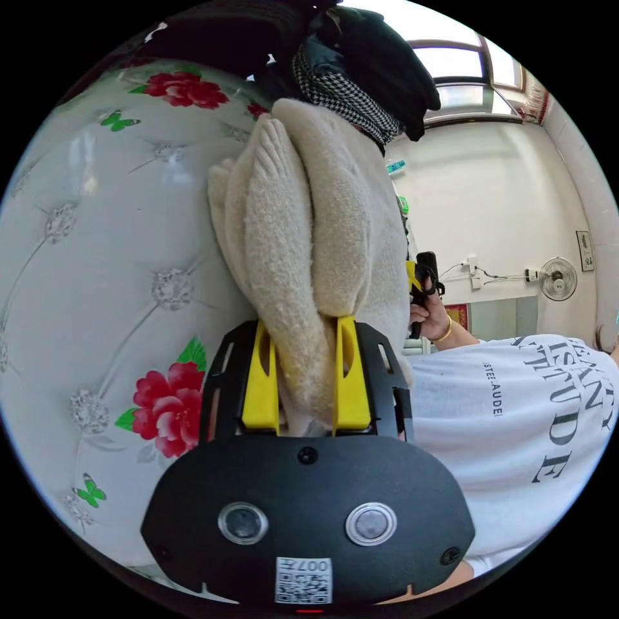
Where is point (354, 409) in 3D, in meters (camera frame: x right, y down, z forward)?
(0.018, 0.038, 0.067)

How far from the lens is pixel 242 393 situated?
0.07 m

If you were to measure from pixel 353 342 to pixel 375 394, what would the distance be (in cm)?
3.1

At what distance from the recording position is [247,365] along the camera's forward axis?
0.266 feet

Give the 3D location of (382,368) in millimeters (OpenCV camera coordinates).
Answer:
(35, 26, 82)

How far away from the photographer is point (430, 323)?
1.203 ft

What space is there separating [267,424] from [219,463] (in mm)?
24

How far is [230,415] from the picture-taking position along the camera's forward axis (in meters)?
0.06

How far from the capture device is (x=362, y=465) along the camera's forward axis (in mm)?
43

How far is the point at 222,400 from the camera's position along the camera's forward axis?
2.61 inches

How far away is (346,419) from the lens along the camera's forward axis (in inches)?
2.48

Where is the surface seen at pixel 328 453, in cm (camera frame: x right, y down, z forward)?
(0.5, 4.3, 4.7)

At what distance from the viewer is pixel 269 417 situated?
0.06 metres

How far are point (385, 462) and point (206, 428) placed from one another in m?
0.07

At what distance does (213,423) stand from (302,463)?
0.04 m

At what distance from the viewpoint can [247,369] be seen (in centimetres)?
7.9
